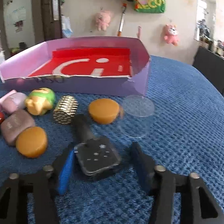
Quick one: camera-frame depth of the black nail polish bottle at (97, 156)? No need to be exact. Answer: About 97 millimetres.
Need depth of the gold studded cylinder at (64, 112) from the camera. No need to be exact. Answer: About 136 millimetres.
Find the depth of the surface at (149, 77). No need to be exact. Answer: About 261 millimetres.
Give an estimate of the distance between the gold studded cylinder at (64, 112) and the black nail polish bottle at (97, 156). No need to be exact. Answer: About 68 millimetres.
